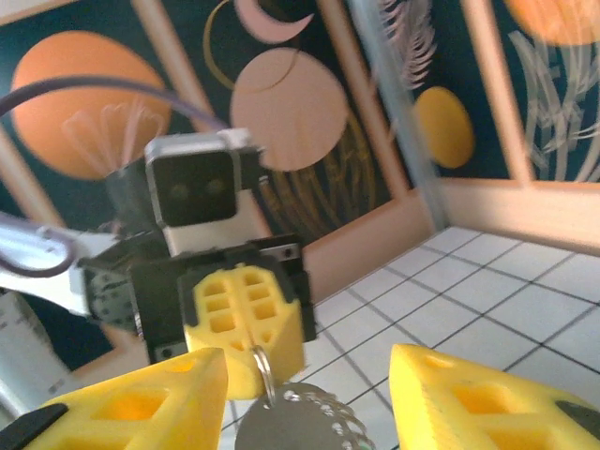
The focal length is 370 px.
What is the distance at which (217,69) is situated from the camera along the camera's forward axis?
741 mm

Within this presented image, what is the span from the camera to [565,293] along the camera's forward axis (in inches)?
20.63

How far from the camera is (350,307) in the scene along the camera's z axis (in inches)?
29.18

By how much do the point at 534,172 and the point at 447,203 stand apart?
27.2 cm

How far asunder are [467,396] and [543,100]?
634 mm

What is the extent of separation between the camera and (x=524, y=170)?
647mm

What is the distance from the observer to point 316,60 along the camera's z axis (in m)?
0.795

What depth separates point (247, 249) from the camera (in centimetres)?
20.4

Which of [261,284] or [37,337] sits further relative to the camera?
[37,337]

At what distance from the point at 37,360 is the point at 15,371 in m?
0.025

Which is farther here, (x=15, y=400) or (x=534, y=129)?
(x=534, y=129)

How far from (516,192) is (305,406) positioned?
0.691 metres

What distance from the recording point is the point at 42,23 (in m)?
0.640

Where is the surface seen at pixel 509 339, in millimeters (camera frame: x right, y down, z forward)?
(281, 149, 492)

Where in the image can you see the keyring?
(264,368)

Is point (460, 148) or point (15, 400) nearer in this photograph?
point (15, 400)

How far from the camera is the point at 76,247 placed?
0.329 metres

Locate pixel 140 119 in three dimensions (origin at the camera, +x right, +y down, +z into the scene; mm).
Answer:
(-308, -211, 711)
